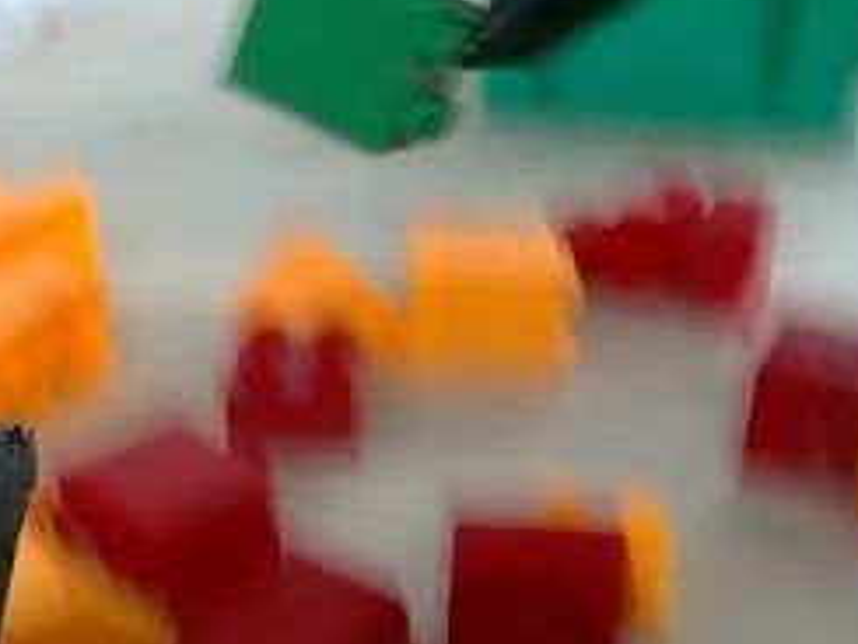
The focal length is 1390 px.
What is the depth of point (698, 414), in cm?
35.1
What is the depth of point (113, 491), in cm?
25.1
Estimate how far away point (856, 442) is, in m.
0.309
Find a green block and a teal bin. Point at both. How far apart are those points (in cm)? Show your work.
Green block: pixel (348, 40), depth ≈ 33.6 cm
Teal bin: pixel (758, 26), depth ≈ 54.3 cm
Offset in the image plane ≈ 16.3 cm
Depth offset = 54.3 − 33.6 = 20.7 cm
Straight-line distance = √(offset in the image plane² + depth offset²) = √(16.3² + 20.7²) = 26.3 cm
